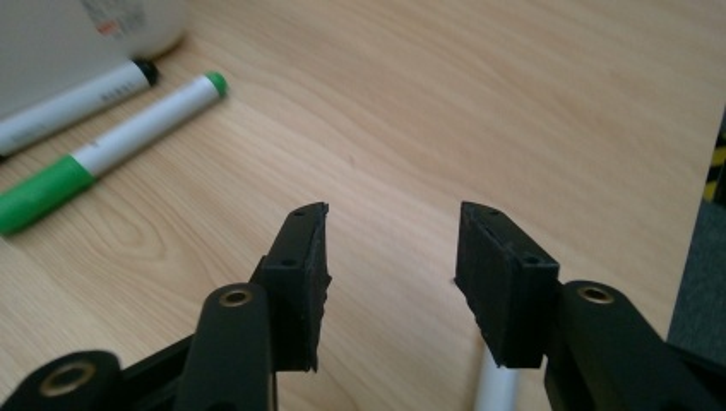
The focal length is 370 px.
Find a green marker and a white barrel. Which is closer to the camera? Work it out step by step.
Green marker: at (103, 158), depth ~ 18.6 cm
White barrel: at (495, 386), depth ~ 16.3 cm
Comparison: 16.3 < 18.6
Answer: white barrel
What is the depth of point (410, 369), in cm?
16.3
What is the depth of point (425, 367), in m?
0.16
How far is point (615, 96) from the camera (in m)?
0.26
